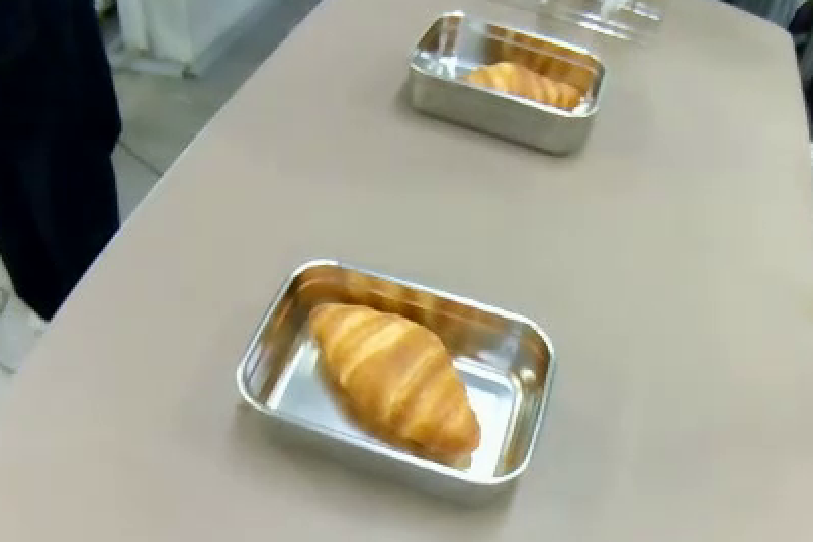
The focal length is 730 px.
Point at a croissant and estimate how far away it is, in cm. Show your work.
Position in the image: (391, 367)
Edges: (352, 407), (443, 348)
Apparent span = √((443 − 352)² + (407 − 348)²) = 108 px
Real span ≈ 7.1 cm
Distance = focal length × real span / apparent span = 730 × 7.1 / 108 = 48.0 cm
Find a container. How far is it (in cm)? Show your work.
Position in the image: (502, 354)
Edges: (367, 465), (426, 288)
Apparent span = √((426 − 367)² + (465 − 288)²) = 187 px
Real span ≈ 12.4 cm
Distance = focal length × real span / apparent span = 730 × 12.4 / 187 = 48.4 cm
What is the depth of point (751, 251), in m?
0.627
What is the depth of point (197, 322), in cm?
52.1
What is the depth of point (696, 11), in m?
0.893
